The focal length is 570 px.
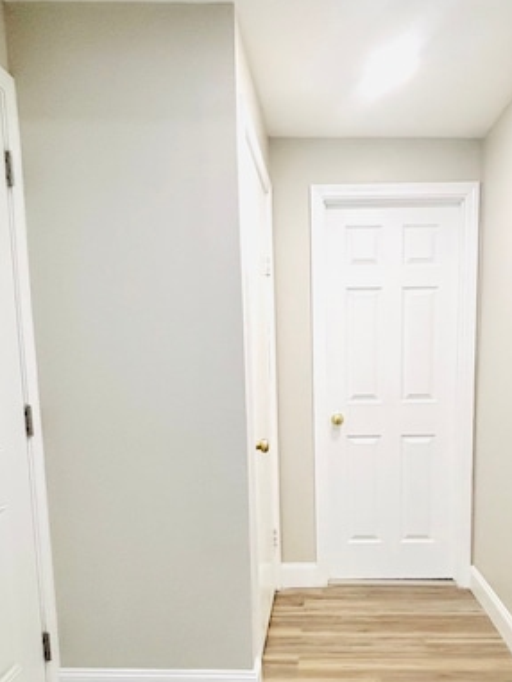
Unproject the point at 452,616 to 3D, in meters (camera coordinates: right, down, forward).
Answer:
(0.96, 1.35, 2.44)

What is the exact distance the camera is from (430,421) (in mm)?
2951

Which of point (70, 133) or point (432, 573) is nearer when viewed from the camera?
point (70, 133)

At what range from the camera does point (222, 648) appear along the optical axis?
74.1 inches

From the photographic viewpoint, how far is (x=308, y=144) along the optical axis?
3.07m

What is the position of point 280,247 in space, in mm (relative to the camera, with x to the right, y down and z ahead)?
(152, -421, 3059)

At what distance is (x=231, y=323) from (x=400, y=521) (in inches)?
67.4

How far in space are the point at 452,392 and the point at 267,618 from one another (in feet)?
4.96

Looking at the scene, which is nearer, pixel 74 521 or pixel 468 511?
pixel 74 521

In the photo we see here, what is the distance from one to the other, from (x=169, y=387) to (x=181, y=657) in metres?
0.98

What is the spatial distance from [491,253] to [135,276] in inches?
66.4

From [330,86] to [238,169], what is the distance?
0.78m

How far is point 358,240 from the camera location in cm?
306

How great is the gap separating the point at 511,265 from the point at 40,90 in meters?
1.84

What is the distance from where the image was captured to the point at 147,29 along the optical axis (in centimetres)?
206

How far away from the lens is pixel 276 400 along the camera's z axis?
117 inches

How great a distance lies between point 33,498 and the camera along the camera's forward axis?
6.39 ft

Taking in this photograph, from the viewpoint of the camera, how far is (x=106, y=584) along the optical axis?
1948mm

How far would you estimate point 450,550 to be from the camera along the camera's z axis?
290 cm

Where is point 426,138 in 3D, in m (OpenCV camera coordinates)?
(0.88, -0.95, 2.99)
